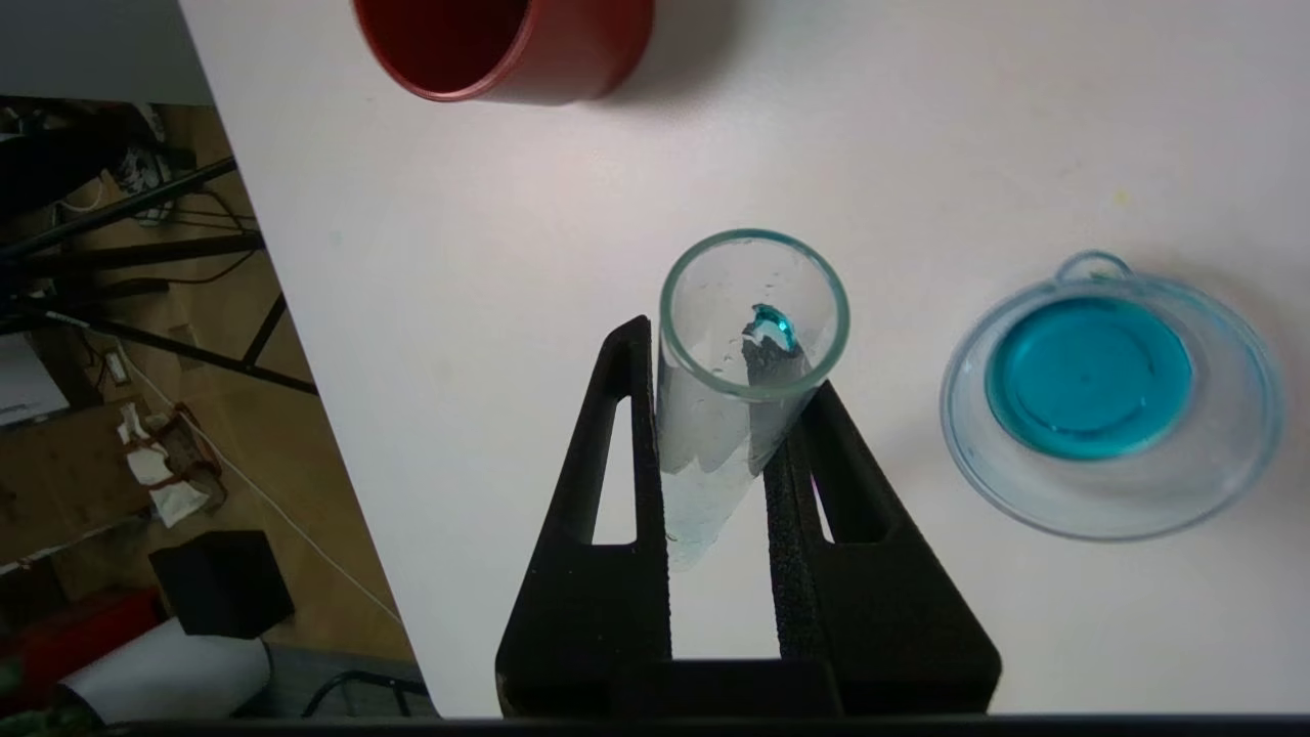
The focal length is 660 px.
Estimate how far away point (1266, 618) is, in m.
0.23
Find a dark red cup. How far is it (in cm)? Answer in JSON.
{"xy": [543, 52], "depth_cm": 21.4}
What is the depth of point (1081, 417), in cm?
24.2
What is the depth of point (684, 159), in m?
0.29
